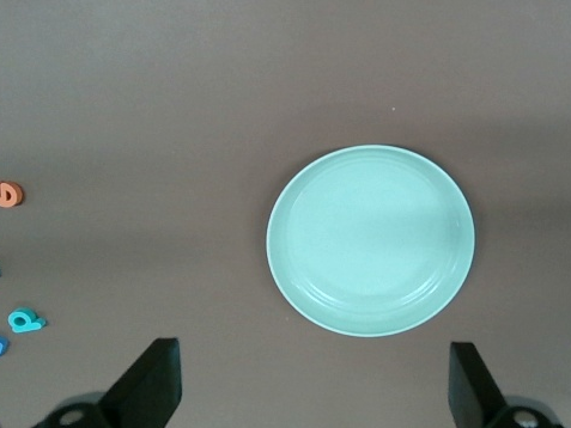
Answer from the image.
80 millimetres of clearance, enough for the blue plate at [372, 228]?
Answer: No.
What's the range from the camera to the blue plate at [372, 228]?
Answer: 0.460 metres.
